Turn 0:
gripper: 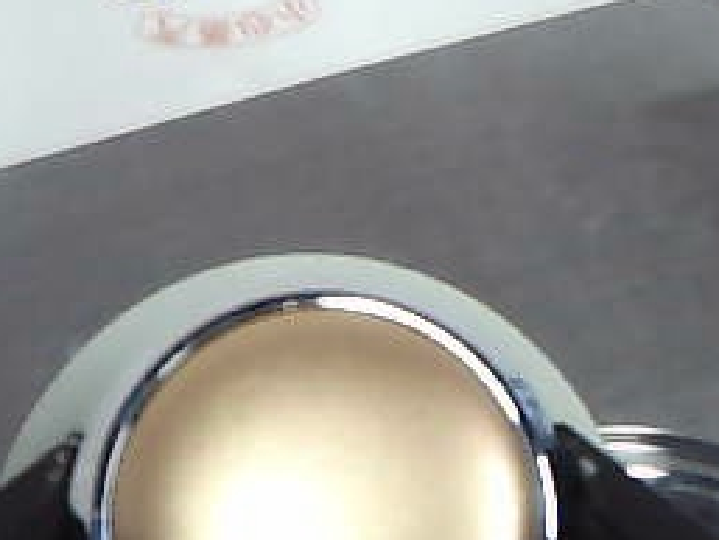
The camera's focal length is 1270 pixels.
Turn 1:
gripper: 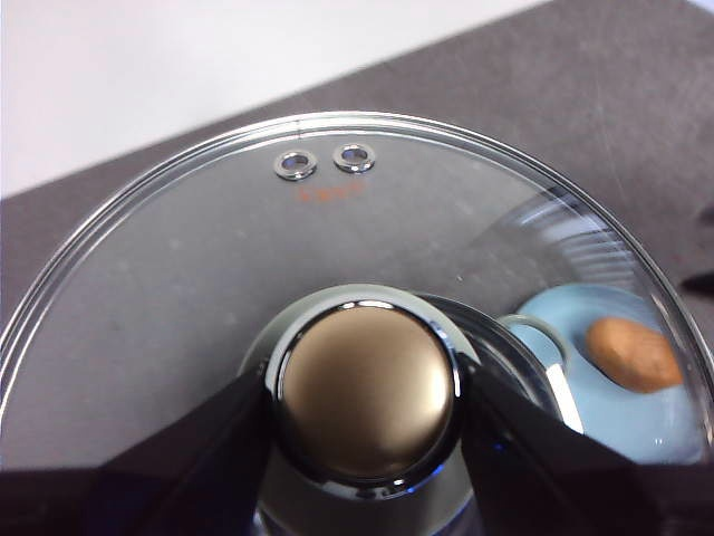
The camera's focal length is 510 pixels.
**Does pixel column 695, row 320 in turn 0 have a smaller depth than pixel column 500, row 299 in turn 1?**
nope

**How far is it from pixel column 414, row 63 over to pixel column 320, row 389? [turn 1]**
around 82.1 centimetres

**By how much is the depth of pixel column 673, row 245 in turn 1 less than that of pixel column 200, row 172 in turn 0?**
11.4 centimetres

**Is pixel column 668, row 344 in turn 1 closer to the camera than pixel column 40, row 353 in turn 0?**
yep

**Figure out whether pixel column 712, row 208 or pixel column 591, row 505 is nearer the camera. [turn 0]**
pixel column 591, row 505

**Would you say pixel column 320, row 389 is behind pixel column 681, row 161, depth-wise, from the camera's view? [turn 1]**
nope

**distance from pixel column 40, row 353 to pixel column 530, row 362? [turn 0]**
around 61.7 centimetres

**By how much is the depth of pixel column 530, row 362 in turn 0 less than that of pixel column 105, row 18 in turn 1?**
46.1 centimetres

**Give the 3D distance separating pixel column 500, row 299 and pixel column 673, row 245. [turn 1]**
around 22.7 centimetres

